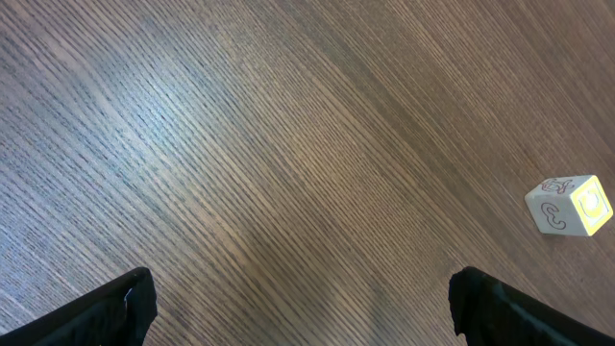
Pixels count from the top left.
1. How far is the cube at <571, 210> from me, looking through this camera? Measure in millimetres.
Its depth is about 195 mm.
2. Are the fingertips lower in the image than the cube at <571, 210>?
Yes.
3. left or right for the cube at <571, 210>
Easy: right.
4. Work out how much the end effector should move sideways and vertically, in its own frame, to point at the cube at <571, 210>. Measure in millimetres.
Move 167 mm to the right and 35 mm down.
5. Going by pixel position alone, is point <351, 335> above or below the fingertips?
Point <351, 335> appears below the fingertips in the photo.
